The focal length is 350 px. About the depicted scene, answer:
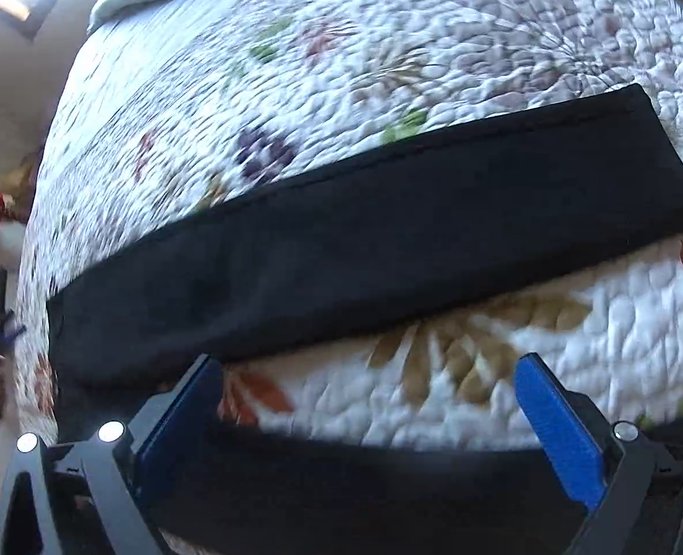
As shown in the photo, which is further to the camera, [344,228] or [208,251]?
[208,251]

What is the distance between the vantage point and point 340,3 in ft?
0.918

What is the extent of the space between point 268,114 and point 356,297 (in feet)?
0.627

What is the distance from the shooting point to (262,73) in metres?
0.310

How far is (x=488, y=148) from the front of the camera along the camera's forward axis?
182mm

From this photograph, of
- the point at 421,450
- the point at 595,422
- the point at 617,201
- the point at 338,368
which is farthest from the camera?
the point at 338,368

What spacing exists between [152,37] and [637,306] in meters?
0.965

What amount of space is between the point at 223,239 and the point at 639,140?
0.966ft

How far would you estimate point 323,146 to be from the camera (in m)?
0.248

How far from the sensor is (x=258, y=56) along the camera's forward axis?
1.061ft

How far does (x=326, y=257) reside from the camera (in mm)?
218

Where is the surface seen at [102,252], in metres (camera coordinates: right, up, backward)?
(-0.340, 0.031, -0.415)

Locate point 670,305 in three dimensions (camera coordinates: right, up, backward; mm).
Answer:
(172, -18, -125)

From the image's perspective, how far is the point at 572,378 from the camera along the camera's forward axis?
0.148 meters

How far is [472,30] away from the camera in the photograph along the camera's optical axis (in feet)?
0.676

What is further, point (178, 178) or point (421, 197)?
point (178, 178)

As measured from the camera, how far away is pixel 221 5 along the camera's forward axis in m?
0.439

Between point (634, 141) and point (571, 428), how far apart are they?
177mm

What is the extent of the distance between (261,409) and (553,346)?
19.3cm

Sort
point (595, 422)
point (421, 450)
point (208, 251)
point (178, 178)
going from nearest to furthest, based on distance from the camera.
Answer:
point (595, 422) < point (421, 450) < point (208, 251) < point (178, 178)

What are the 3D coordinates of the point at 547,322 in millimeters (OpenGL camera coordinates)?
(105, -24, -159)

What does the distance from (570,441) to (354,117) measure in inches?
9.42
